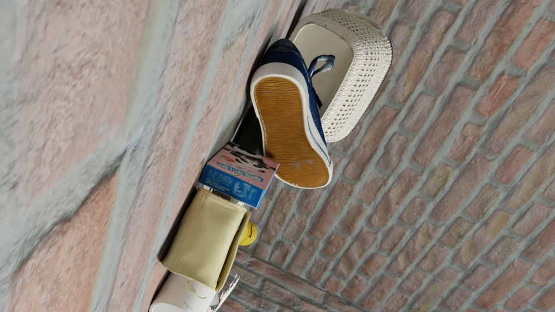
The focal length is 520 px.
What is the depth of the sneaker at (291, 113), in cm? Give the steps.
Edge pixels: (291, 41), (289, 185)
True size parallel to the image plane: about 22.6 cm
Size in pixels = sqrt((291 - 289)^2 + (185 - 41)^2) = 144 px
Distance from the camera = focal length * true size / size in pixels = 520 * 22.6 / 144 = 81.6 cm
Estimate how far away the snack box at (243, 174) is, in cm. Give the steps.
Edge pixels: (207, 161), (267, 189)
True size parallel to the image plane: about 9.6 cm
Size in pixels = sqrt((267 - 207)^2 + (189 - 161)^2) = 66 px
Distance from the camera = focal length * true size / size in pixels = 520 * 9.6 / 66 = 75.6 cm
